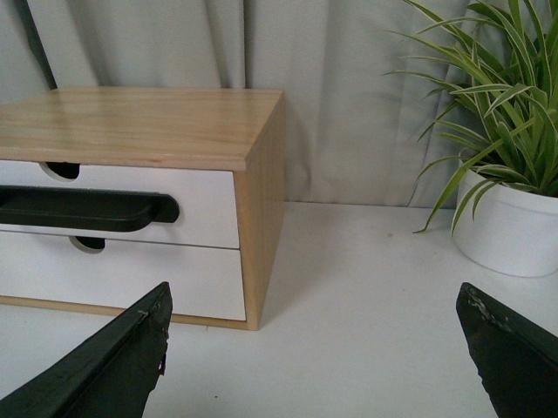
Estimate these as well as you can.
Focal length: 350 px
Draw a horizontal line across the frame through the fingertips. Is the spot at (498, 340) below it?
yes

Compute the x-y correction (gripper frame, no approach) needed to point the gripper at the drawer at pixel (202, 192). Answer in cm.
left: 7.4, then down: 6.3

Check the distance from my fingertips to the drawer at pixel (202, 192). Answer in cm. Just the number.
21.3

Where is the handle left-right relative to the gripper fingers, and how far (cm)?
left: 14.8

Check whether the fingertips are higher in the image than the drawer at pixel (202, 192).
no

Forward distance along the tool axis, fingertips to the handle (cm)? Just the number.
18.0

